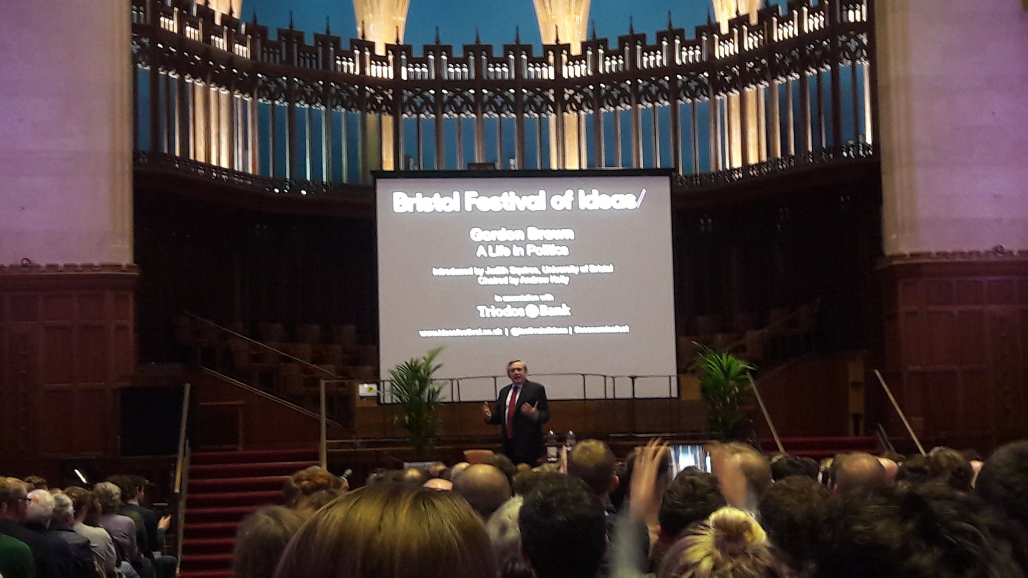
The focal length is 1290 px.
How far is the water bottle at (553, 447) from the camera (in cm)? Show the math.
Endpoints: (552, 429), (552, 461)
Actual size ≈ 28.6 cm
Apparent size = 461 - 429 = 32 px
Distance from the camera = focal length × actual size / apparent size = 1290 × 28.6 / 32 = 1152.9 cm
